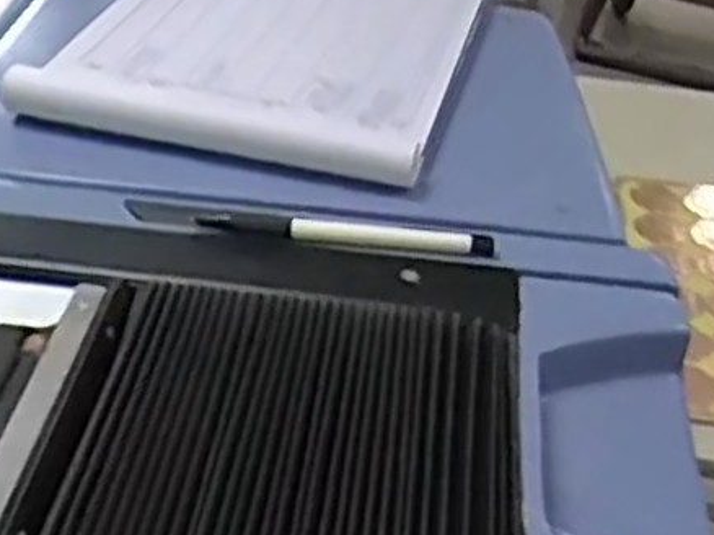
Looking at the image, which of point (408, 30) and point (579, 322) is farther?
point (408, 30)

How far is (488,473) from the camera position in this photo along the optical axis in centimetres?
42.0

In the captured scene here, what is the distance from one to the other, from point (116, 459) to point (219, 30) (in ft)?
1.105

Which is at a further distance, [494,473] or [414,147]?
[414,147]

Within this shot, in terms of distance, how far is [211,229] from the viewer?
526 millimetres

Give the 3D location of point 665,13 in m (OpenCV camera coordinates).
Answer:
(0.700, -0.574, 2.537)

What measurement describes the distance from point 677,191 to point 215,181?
1.825ft

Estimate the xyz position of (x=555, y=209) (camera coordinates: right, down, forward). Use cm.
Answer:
(10.1, -2.9, 57.5)

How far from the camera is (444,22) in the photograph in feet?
2.274

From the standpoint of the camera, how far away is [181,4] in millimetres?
700

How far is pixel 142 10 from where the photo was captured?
0.683 meters

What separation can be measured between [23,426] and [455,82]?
1.088 ft

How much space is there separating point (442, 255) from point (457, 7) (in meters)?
0.247

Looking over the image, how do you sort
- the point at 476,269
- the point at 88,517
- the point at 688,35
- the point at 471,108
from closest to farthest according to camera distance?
the point at 88,517 → the point at 476,269 → the point at 471,108 → the point at 688,35

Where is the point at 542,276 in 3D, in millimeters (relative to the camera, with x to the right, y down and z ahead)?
(84, 4, 516)

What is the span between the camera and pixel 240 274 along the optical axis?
0.510 metres

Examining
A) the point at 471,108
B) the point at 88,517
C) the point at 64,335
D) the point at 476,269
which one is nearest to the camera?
the point at 88,517

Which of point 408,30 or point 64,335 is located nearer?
point 64,335

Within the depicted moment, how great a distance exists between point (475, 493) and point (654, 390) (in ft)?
0.400

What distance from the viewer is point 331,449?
16.70 inches

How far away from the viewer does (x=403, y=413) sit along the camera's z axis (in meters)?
0.441

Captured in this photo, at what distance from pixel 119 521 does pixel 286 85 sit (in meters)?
0.300

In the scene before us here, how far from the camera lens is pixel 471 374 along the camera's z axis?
0.460m
